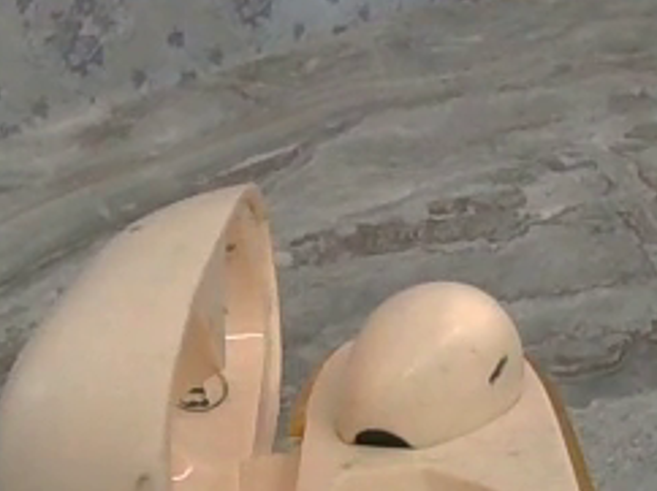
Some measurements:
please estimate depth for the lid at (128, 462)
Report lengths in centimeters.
Approximately 5.6cm
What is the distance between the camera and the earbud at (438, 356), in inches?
Approximately 3.3in
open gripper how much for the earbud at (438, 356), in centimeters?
Approximately 1.4cm
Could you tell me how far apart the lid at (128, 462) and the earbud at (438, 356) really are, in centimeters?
Approximately 3.3cm
